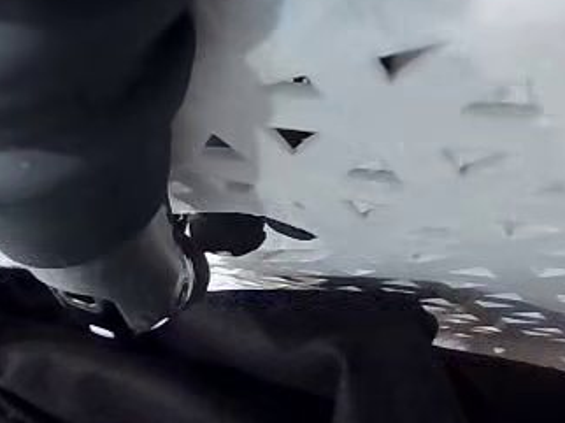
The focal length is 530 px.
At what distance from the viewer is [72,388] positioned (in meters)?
0.120

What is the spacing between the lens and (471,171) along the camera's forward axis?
7.7 centimetres

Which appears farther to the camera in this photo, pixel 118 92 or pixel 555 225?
pixel 555 225

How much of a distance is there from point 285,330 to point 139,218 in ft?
0.190

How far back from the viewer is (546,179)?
0.076 meters

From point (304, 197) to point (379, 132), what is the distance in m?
0.024

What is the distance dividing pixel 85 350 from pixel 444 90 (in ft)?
0.324

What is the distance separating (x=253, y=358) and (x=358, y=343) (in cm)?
2.4

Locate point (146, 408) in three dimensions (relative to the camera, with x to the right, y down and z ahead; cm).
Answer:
(-3.0, 4.3, 11.7)

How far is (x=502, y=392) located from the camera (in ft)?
0.453

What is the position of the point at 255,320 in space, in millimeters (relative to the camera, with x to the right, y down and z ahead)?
(-7, 25, 126)

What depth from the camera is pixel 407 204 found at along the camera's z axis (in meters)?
0.090

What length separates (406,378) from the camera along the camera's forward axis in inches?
4.74

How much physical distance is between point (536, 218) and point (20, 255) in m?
0.077

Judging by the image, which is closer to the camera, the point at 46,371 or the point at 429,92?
the point at 429,92

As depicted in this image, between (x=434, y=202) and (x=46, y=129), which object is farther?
(x=434, y=202)

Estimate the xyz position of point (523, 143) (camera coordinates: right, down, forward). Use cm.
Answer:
(2.9, -0.9, 6.9)

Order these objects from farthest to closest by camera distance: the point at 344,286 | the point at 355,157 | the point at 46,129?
the point at 344,286
the point at 355,157
the point at 46,129

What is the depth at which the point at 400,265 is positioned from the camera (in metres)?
0.116

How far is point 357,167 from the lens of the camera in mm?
83

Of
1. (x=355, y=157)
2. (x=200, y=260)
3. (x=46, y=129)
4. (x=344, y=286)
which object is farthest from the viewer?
(x=344, y=286)

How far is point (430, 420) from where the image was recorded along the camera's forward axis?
11.9cm
